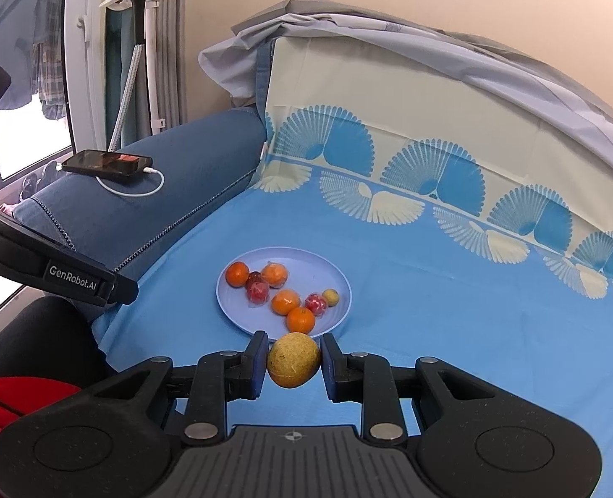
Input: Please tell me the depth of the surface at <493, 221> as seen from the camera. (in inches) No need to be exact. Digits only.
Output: 28
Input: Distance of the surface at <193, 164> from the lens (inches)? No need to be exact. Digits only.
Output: 22
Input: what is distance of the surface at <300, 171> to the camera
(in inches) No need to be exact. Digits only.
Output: 32
